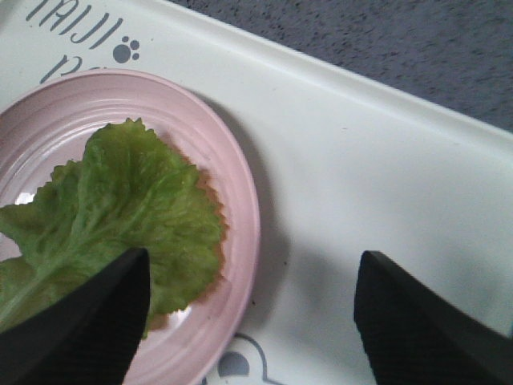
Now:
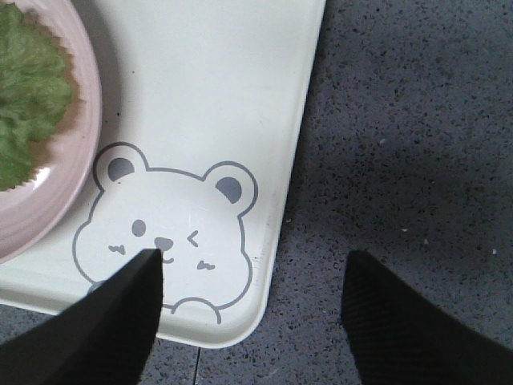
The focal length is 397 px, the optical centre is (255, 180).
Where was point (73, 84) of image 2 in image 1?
[219, 258]
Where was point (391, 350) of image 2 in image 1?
on the gripper
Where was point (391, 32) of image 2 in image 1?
out of view
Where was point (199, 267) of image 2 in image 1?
out of view
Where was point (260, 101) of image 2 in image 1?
hidden
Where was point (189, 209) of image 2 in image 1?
out of view
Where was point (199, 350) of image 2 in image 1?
out of view
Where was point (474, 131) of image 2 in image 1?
out of view
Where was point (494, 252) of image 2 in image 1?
out of view
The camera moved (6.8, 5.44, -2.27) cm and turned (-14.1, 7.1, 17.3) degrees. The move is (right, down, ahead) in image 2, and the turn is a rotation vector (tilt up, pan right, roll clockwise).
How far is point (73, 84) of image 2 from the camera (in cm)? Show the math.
Same point in image 1: (219, 258)
Lens distortion: small
Corrected for the turn = (219, 258) rotated by (14.1, -7.1, -17.3) degrees = (181, 176)
Disparity in x = 181 − 73 = 108 px
Pixels from centre = 181 − 255 = -74 px
Depth = (focal length × move right − pixels from centre × move ahead) / disparity = (397 × 6.8 − (-74) × (-2.27)) / 108 = (2699.6 − 167.98) / 108 = 2531.62 / 108 = 23.4 cm
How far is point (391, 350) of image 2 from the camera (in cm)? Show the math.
Same point in image 1: it moves with the camera, so can't triangulate
Depth by eye ≈ 8.7 cm
